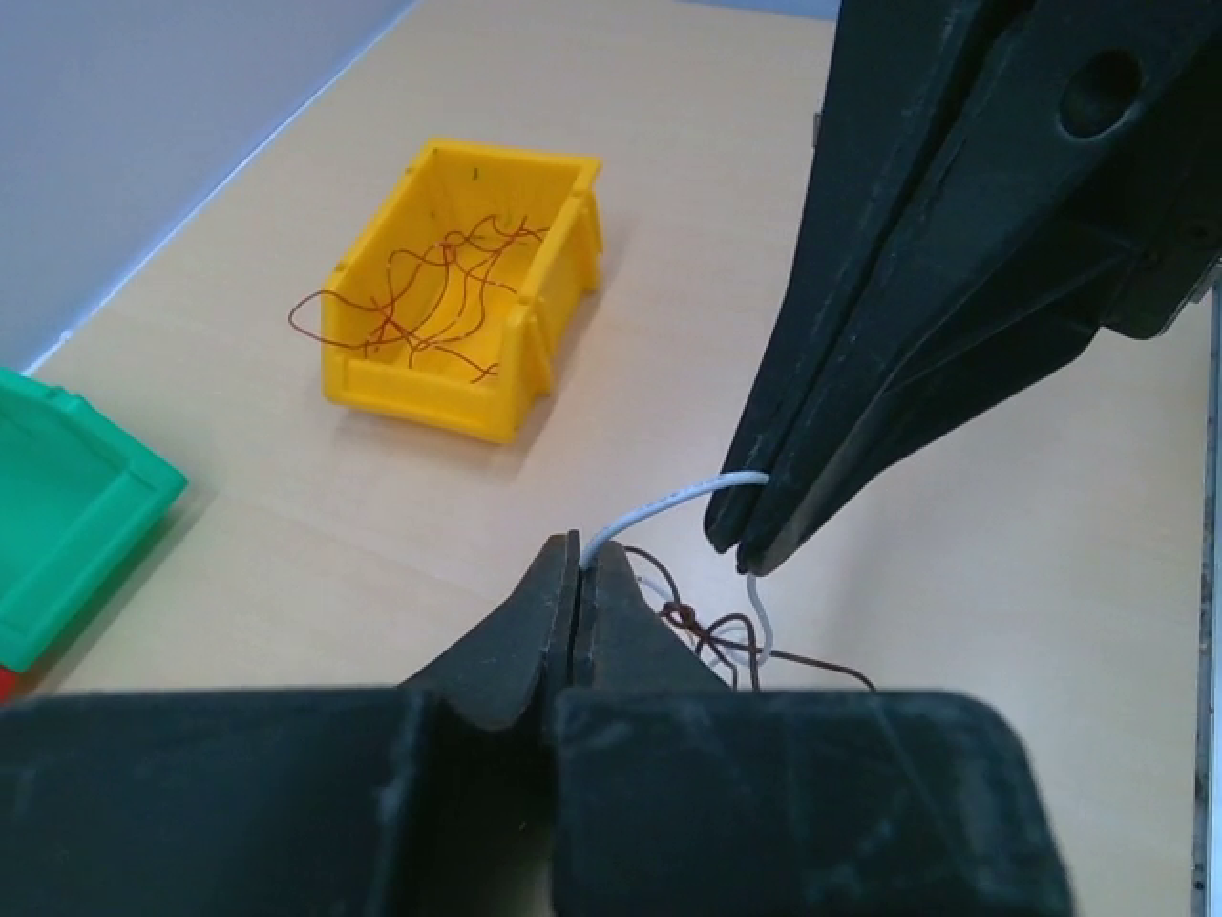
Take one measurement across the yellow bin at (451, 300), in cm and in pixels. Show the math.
True span ~ 13.5 cm
Edges: (349, 252), (575, 307)
Apparent span = sqrt((575 - 349)**2 + (307 - 252)**2) = 233 px
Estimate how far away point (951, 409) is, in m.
0.132
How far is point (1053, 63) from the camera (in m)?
0.084
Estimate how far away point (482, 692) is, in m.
0.074
